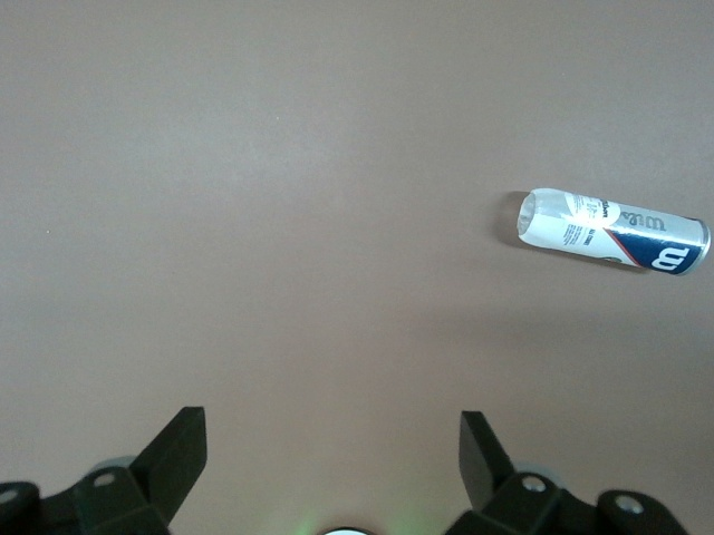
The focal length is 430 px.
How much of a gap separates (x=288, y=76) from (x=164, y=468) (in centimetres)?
56.4

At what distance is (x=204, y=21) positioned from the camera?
57.5cm

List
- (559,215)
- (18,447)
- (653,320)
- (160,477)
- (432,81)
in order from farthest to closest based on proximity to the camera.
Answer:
(18,447) → (653,320) → (432,81) → (559,215) → (160,477)

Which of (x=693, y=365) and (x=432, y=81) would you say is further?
(x=693, y=365)

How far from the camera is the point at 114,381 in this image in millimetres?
675

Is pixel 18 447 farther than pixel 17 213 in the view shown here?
Yes

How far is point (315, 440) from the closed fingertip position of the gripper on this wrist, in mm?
552

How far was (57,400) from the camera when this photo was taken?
2.249 ft

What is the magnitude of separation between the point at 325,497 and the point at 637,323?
21.42 inches

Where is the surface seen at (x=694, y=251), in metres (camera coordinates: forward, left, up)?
(0.523, -0.407, 0.026)

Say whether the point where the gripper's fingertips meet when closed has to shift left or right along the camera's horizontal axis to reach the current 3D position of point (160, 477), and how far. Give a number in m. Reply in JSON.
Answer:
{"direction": "left", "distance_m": 0.045}

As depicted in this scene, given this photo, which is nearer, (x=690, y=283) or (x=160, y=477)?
(x=160, y=477)

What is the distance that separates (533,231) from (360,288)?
9.66 inches

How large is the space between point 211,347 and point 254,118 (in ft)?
1.120

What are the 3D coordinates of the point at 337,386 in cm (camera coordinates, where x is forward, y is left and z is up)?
(65.6, 3.5, -17.3)

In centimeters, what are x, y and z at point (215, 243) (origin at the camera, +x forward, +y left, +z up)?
(62.7, 21.0, 4.2)

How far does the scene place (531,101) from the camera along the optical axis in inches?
22.52

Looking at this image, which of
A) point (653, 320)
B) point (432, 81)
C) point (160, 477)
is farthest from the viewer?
point (653, 320)

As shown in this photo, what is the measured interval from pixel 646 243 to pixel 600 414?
0.903 feet

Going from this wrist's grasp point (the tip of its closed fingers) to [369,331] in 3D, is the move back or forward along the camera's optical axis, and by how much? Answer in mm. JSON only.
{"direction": "forward", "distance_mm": 475}

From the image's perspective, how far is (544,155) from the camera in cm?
58.3

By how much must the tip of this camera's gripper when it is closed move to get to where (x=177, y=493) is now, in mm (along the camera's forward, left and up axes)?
(-34, 45, -5)

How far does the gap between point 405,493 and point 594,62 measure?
0.678 m

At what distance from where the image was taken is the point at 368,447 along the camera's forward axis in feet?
2.204

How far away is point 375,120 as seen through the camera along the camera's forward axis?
586 mm

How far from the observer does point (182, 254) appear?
63.3 cm

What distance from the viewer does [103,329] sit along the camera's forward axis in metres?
0.660
